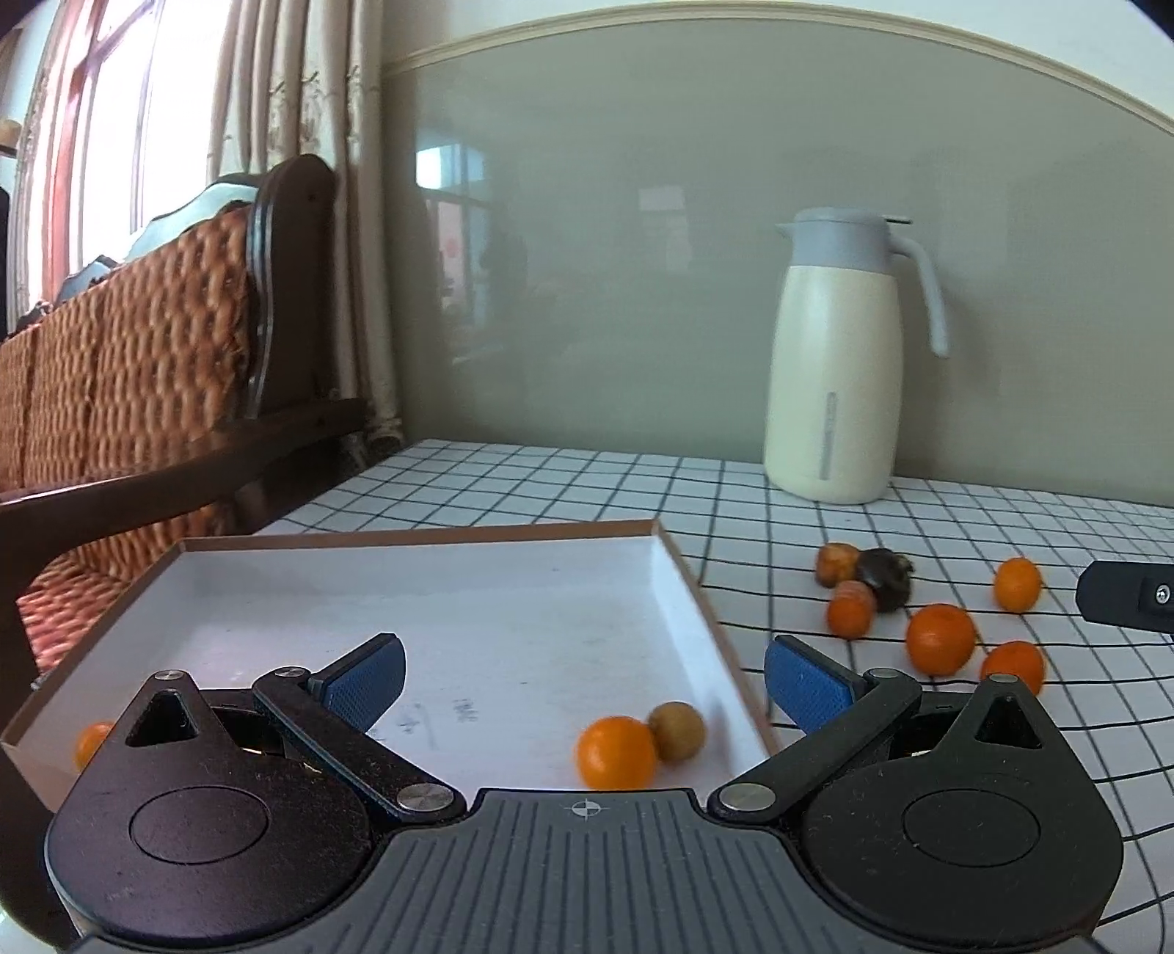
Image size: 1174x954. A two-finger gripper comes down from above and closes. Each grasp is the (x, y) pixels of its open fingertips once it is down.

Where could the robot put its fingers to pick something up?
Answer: [[810, 609], [887, 627]]

